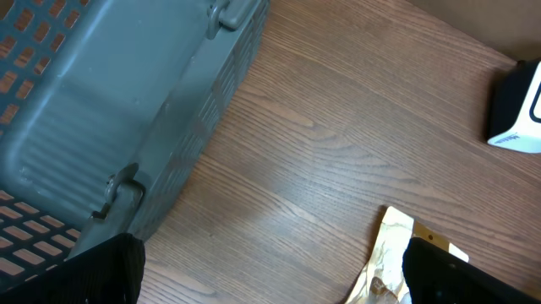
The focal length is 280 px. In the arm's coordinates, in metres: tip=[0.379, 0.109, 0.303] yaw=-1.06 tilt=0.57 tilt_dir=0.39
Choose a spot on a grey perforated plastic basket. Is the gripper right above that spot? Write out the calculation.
Grey perforated plastic basket: at (101, 93)
Spot straight below the gripper: (254, 198)
Error right in the picture ~ -0.225 m
Error up in the picture ~ 0.149 m
Picture right, in the arm's axes = (cos(yaw), sin(yaw)) = (cos(-1.06), sin(-1.06)) = (0.489, -0.872)
Picture up, in the arm's axes = (-sin(yaw), cos(yaw)) = (0.872, 0.489)
Move = error right * picture right + error up * picture up = -0.225 * (0.489, -0.872) + 0.149 * (0.872, 0.489) = (0.020, 0.269) m
Goal = tip + move = (0.379, 0.109) + (0.020, 0.269) = (0.399, 0.378) m
Distance to move = sqrt(0.020**2 + 0.269**2) = 0.270 m
Lined up (within 0.02 m)? 0.270 >= 0.02, so no
